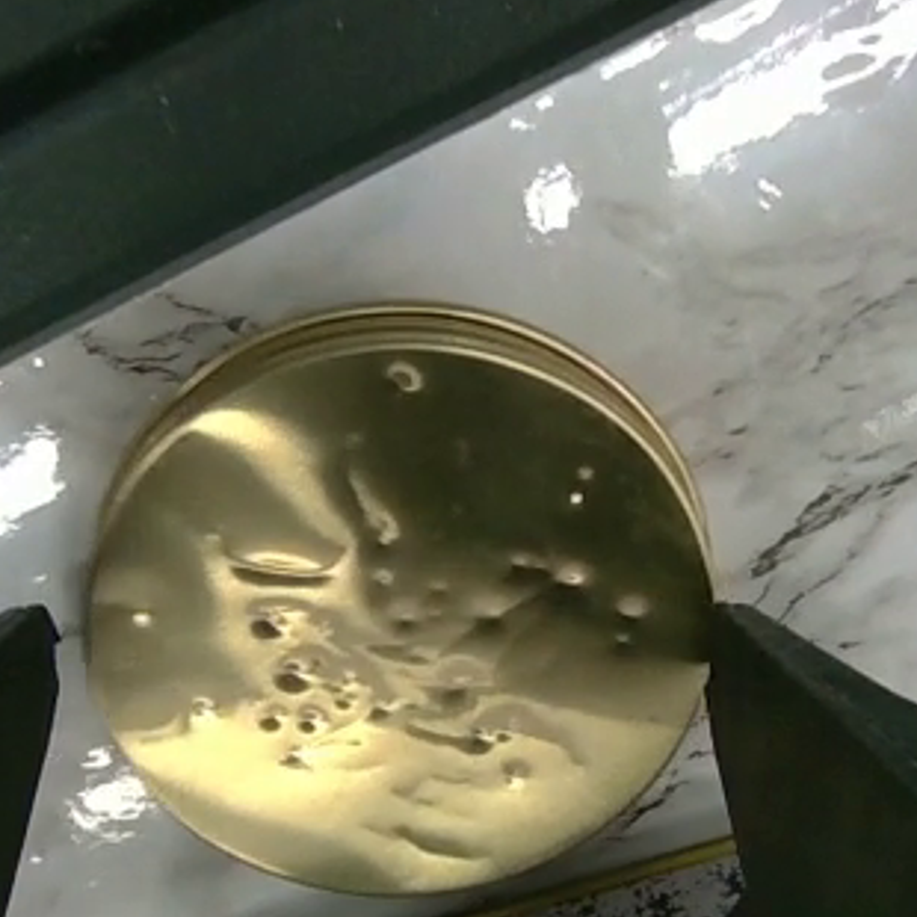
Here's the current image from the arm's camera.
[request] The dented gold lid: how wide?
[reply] 7.5 cm
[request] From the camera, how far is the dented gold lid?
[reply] 14.1 cm
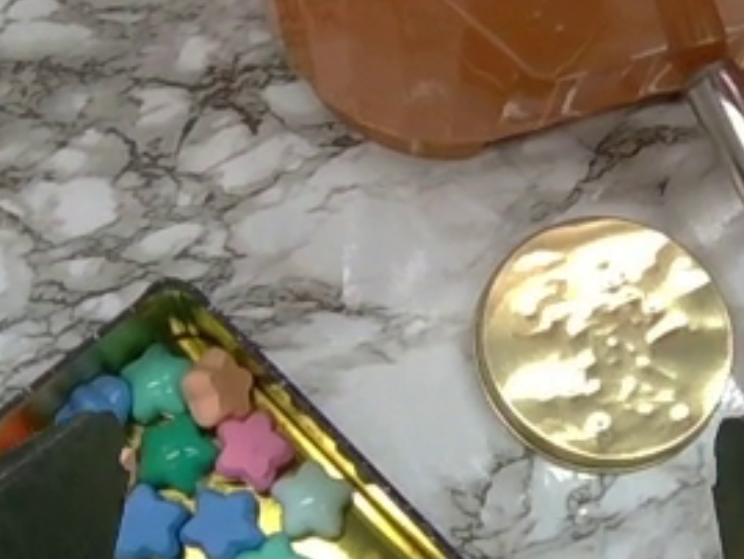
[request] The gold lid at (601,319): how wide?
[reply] 8.2 cm
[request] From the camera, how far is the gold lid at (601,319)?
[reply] 35.2 cm
